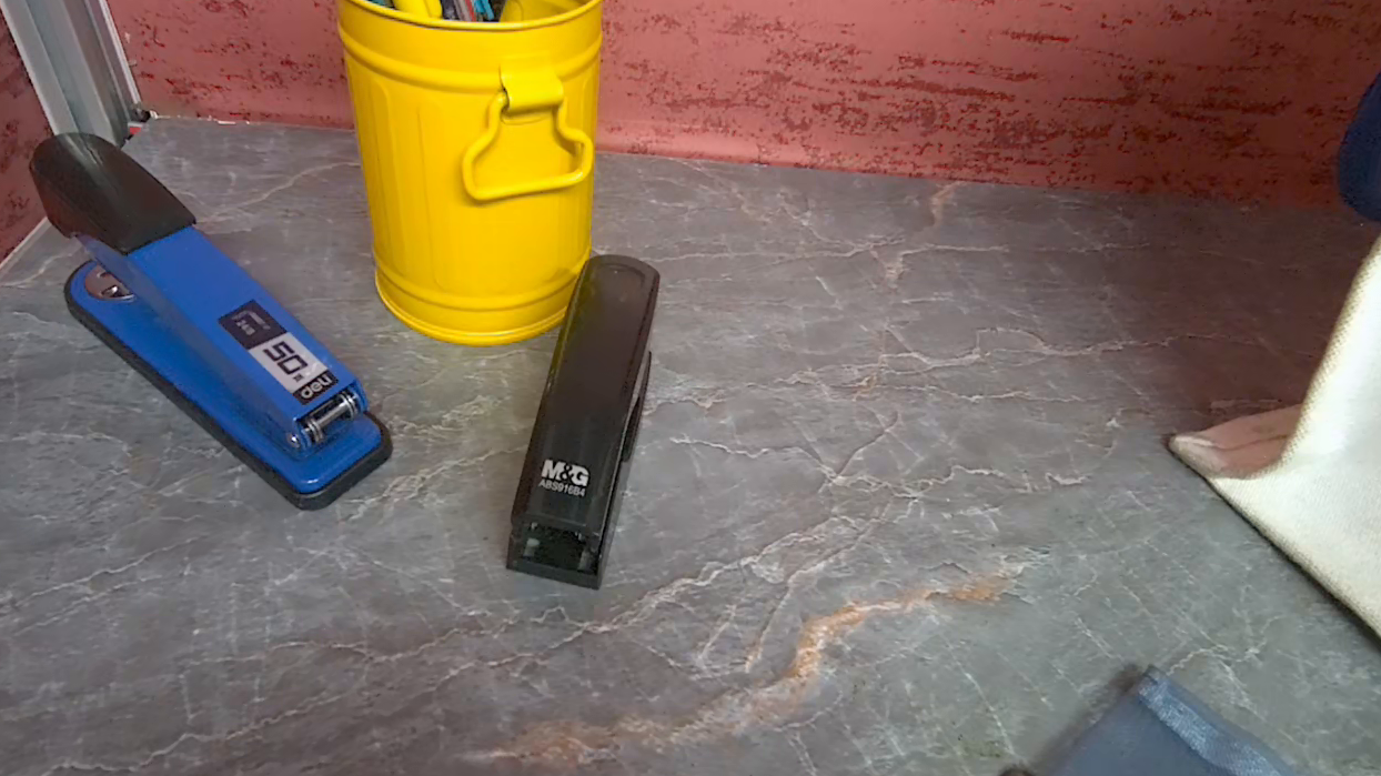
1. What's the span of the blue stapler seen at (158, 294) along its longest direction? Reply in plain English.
5.9 inches.
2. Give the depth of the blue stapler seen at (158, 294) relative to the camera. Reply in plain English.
9.1 inches, roughly.
